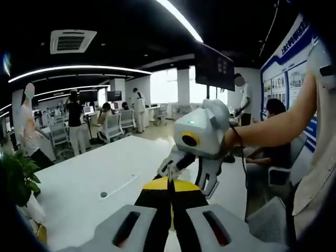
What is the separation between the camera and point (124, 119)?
3.01 meters

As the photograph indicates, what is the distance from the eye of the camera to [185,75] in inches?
192.72

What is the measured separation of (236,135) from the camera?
21.4cm

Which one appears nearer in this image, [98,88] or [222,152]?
[222,152]

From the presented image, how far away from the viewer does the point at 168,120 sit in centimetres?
553.5

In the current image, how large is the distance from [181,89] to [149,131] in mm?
2599

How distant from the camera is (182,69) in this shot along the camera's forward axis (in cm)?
491.4

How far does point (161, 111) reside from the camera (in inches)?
198.49

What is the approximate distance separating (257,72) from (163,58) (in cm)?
403.7

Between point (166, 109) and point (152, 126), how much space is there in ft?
3.40

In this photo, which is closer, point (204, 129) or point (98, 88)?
point (204, 129)

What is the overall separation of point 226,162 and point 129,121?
3030 millimetres

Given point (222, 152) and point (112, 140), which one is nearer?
point (222, 152)

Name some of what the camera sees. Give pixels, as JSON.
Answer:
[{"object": "poster wall", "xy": [294, 57]}]

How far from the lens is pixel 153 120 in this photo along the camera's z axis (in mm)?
5183

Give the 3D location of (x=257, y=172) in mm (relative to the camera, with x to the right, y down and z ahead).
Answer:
(844, 448, 766)

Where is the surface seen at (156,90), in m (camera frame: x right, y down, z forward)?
(-0.721, -1.884, 5.704)

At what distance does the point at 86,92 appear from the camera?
2.43 meters
